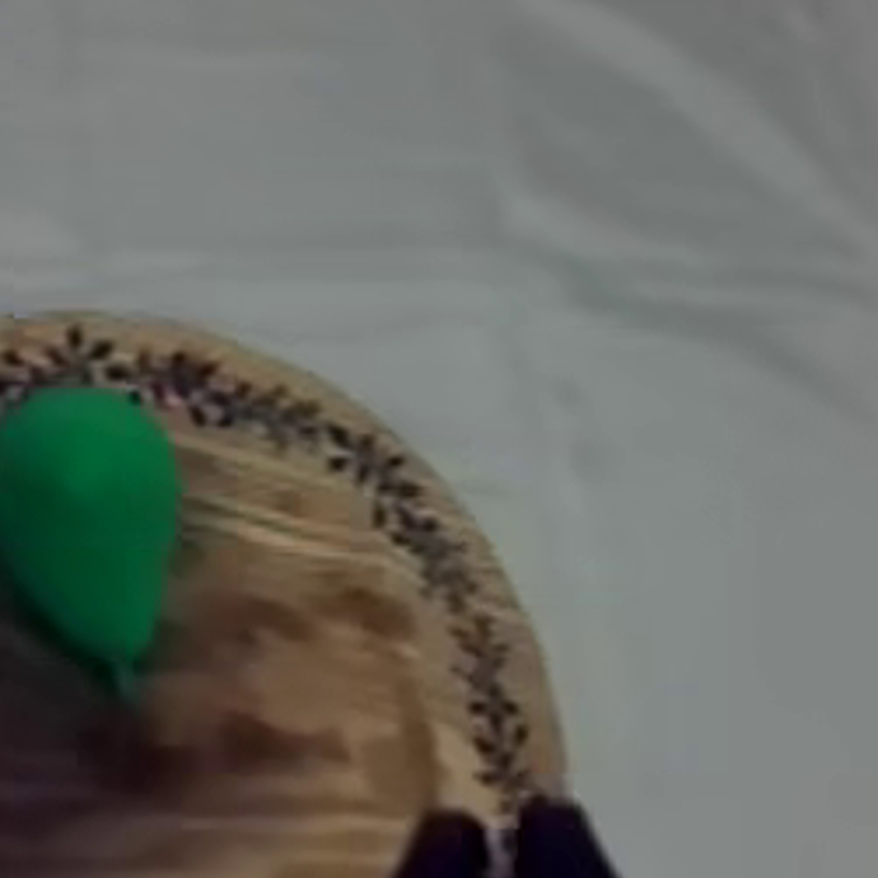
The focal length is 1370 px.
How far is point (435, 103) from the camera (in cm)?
51.4
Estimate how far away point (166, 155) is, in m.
0.452
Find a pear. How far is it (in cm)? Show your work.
Pixel: (82, 515)
Edges: (66, 641), (84, 386)
Apparent size = √((84 − 66)² + (641 − 386)²) = 256 px
True size ≈ 7.5 cm
Distance = focal length × true size ÷ apparent size = 1370 × 7.5 ÷ 256 = 40.1 cm
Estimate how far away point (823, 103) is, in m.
0.624
